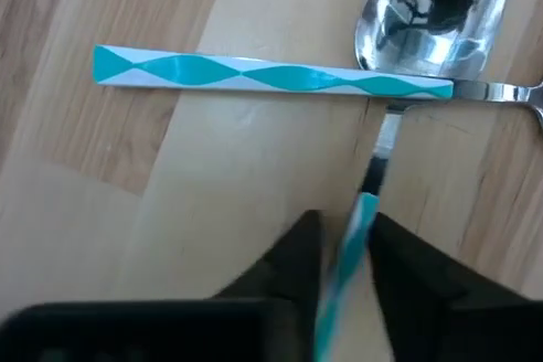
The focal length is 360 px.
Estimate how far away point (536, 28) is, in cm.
9.8
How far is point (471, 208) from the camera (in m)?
0.103
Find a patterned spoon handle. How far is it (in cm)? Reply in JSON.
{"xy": [126, 67], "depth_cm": 9.5}
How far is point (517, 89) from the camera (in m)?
0.096
